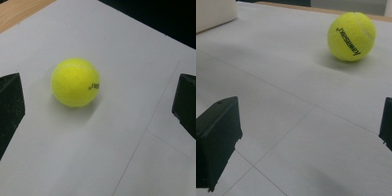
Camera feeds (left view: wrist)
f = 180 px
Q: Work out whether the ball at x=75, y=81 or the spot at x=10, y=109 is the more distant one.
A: My answer is the ball at x=75, y=81.
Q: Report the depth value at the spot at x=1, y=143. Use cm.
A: The spot at x=1, y=143 sits about 7 centimetres away.
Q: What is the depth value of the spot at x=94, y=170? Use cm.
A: About 22 centimetres.
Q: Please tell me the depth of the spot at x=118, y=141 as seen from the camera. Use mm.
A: Roughly 245 millimetres from the viewpoint.
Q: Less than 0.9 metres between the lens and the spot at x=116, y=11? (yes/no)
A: yes
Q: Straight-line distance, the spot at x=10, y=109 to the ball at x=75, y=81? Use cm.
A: 14 centimetres or so.
